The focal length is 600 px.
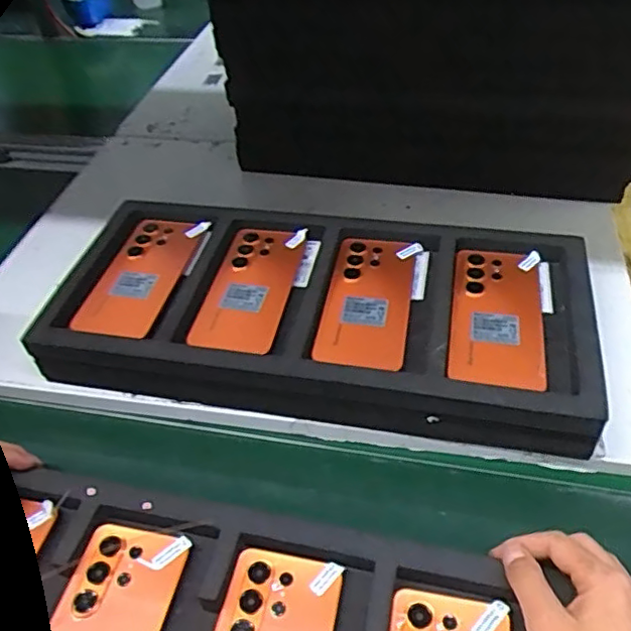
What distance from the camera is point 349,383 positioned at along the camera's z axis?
476 mm

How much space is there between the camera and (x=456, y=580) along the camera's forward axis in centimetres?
41.0

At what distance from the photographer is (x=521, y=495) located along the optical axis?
47.1 centimetres

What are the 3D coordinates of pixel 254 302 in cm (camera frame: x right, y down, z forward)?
(-5.7, -1.2, 56.3)

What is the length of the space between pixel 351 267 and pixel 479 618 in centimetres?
31.9

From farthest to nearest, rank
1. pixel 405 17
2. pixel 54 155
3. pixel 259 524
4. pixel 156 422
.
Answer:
pixel 54 155
pixel 405 17
pixel 156 422
pixel 259 524

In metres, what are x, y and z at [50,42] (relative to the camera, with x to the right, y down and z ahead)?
(-0.626, -0.645, 1.419)

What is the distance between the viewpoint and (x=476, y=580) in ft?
1.337

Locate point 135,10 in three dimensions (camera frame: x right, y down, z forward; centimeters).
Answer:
(-44.1, -74.8, 147.2)

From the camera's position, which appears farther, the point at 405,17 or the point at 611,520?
the point at 405,17

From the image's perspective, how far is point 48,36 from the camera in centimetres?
140.8

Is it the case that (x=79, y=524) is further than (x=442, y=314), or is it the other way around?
(x=442, y=314)

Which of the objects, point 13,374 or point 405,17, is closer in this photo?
point 13,374

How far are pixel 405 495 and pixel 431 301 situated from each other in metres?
0.177

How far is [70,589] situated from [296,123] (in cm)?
59.9

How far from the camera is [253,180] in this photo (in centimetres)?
84.0

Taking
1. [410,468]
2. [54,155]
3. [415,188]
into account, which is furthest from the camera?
[54,155]

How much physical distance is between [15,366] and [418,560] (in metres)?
0.418

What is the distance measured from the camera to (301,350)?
0.506 meters

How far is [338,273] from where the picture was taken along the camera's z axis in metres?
0.580

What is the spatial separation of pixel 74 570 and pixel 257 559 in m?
0.134

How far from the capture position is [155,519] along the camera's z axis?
459 mm

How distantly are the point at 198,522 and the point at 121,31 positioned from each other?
1.335m
